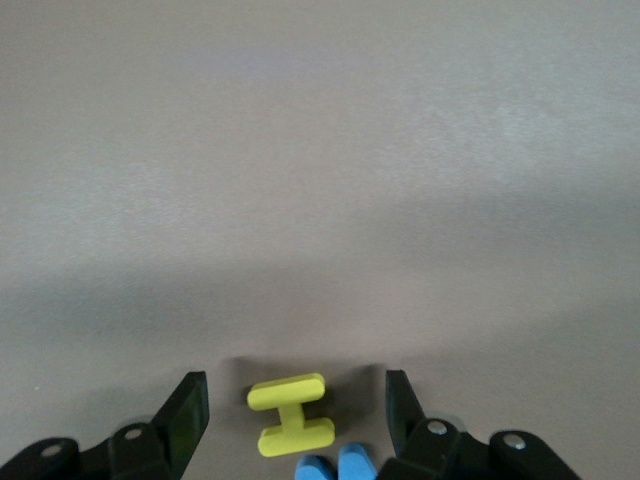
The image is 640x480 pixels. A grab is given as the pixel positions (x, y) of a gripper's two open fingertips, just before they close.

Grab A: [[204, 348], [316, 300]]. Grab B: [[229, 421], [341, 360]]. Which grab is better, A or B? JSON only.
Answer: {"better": "B", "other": "misses"}

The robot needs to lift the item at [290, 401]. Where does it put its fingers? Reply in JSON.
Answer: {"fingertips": [[231, 423], [354, 397]]}

